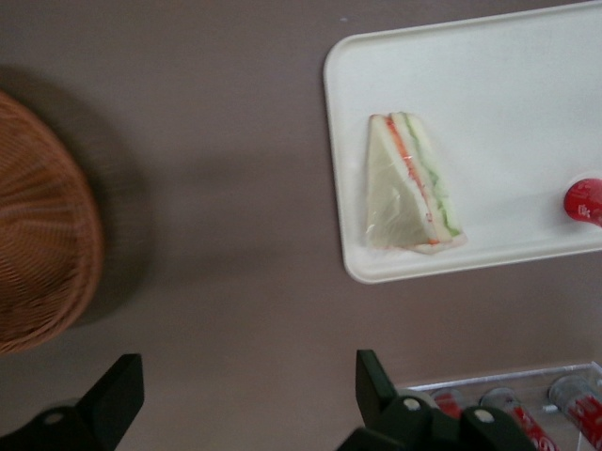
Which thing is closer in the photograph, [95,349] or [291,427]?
[95,349]

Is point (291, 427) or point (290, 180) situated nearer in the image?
point (290, 180)

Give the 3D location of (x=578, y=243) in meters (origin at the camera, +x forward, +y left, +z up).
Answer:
(0.434, -0.328, -0.016)

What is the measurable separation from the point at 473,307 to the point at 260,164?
319mm

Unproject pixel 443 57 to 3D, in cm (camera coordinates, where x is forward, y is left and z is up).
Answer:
(36.3, -14.0, 17.3)

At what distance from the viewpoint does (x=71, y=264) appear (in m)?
0.398

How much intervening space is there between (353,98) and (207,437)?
488mm

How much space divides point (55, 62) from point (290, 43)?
0.229 m

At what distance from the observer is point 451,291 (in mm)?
452

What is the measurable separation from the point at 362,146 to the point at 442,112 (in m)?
0.089

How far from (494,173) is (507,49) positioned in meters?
0.125

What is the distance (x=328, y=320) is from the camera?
460 millimetres

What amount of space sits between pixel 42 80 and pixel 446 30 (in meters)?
0.399

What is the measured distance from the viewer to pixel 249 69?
36.2 centimetres

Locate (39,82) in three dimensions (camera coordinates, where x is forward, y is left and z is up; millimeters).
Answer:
(357, 260, 146)

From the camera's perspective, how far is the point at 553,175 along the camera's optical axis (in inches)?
15.94

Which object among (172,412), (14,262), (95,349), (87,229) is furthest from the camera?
(172,412)

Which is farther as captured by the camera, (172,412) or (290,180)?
(172,412)

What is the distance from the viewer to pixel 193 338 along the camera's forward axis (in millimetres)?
460

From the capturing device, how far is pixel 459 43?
1.178ft

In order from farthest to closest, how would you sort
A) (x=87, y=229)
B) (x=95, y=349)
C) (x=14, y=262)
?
1. (x=95, y=349)
2. (x=14, y=262)
3. (x=87, y=229)

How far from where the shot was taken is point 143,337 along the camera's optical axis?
456 mm

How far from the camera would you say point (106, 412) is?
0.372 feet
